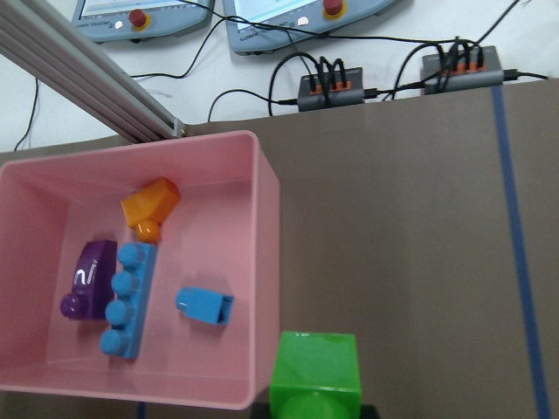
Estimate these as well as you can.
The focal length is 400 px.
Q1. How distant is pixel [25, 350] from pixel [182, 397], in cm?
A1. 25.8

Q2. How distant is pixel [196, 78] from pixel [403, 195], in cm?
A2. 43.9

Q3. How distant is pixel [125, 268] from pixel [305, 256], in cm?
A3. 21.2

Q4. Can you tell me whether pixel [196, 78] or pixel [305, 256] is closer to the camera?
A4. pixel [305, 256]

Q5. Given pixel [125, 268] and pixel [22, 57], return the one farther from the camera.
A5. pixel [125, 268]

